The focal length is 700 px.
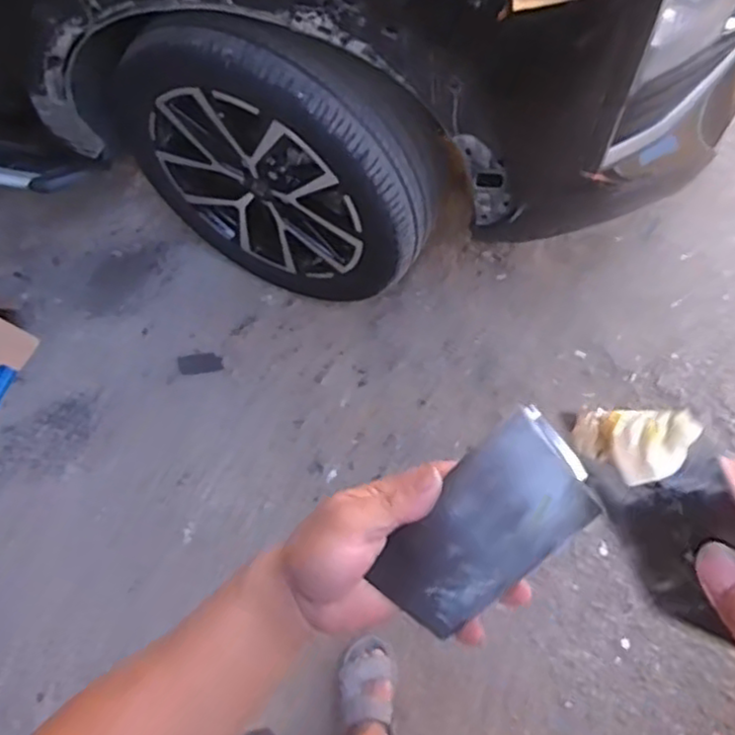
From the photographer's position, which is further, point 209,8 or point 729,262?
point 729,262

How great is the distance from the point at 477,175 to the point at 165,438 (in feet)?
2.982

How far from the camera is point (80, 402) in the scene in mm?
1694

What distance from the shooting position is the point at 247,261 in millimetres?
1850

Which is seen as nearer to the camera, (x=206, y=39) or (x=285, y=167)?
(x=206, y=39)

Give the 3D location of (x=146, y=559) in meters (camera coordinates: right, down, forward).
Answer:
(-0.475, 0.413, 1.514)

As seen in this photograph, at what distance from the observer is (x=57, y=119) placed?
1.465m

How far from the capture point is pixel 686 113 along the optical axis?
4.608 ft

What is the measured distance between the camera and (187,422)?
1654 millimetres

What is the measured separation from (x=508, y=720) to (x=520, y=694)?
5.3 cm

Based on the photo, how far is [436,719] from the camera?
130.4 cm

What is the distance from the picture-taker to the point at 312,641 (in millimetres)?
1353

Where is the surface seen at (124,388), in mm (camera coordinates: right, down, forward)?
(-592, 52, 1719)

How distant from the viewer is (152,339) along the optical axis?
1.814 metres

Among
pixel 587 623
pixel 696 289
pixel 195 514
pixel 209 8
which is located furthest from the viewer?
pixel 696 289

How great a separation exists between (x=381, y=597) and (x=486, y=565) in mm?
69

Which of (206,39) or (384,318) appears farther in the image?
(384,318)

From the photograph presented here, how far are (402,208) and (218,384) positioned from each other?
0.659 meters

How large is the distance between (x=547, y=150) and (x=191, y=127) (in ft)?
2.386

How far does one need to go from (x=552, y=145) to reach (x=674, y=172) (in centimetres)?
36.3

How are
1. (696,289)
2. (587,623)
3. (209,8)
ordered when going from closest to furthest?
(209,8) → (587,623) → (696,289)

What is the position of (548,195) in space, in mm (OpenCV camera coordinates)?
(350, -332, 1359)

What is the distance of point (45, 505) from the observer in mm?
1553
